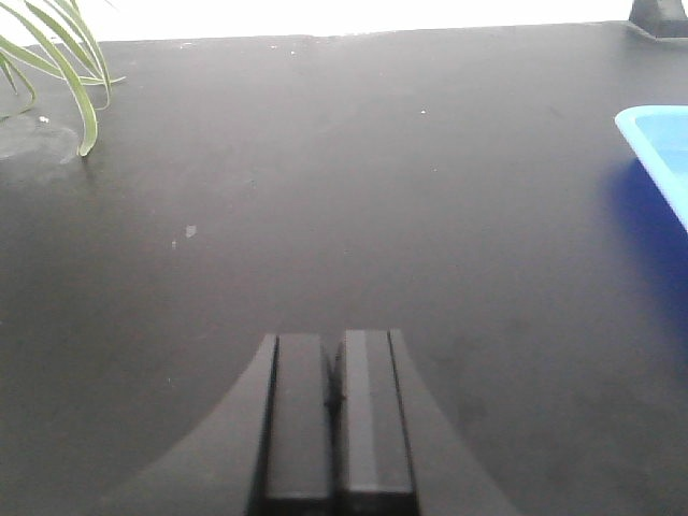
From the camera's viewpoint, is the point at <18, 372> closer in than the point at <565, 471>? Return a boolean.
False
hey which is further back, the point at <134, 99> or the point at <470, 389>
Reply in plain English.
The point at <134, 99> is further away.
Determine whether the point at <142, 321> is positioned at a distance of less than 9 in from the camera. Return a boolean.
False
The point at <604, 302> further away than the point at <156, 79>? Return a boolean.
False
I'm wondering how far the point at <18, 372> is from the point at <565, 471>. Reply in plain English.
Looks like 11.0 in.
Q: distance between the point at <470, 389> and the point at <604, 302>? Reply in plain English.
Best guess: 4.2 in.
